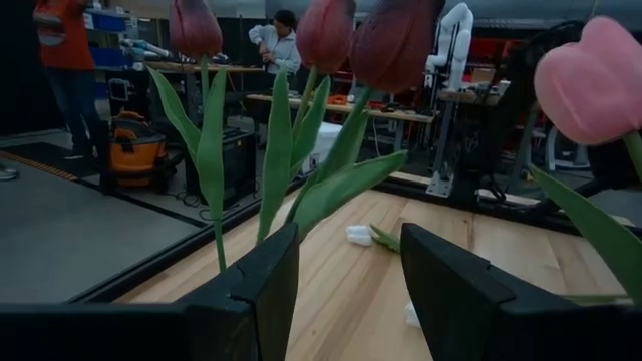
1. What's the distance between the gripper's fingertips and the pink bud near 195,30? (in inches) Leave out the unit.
7
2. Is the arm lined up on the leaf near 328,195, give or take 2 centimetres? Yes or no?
Yes
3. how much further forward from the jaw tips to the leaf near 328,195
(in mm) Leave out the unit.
36
